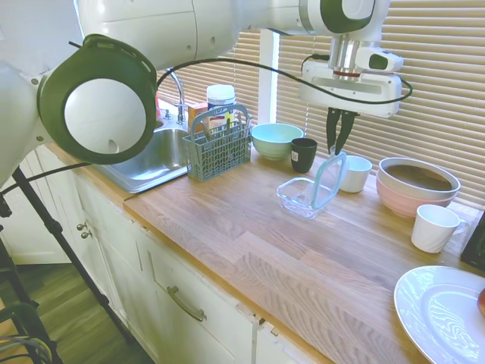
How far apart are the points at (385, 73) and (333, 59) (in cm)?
9.4
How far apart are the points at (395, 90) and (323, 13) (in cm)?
18.2
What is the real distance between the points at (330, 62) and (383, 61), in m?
0.097
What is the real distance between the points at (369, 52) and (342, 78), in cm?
7.0
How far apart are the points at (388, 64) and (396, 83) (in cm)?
3.5
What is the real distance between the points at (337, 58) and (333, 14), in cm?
10.8
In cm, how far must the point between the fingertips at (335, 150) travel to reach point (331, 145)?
1.7
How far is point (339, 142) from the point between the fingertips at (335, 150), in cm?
2.7
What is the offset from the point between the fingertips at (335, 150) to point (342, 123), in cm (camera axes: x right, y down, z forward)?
0.2, -5.1, -4.1
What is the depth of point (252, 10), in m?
0.481
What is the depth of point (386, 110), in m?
0.528
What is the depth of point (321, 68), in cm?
58.4
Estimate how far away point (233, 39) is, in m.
0.367
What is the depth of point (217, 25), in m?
0.337
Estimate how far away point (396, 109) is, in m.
0.526
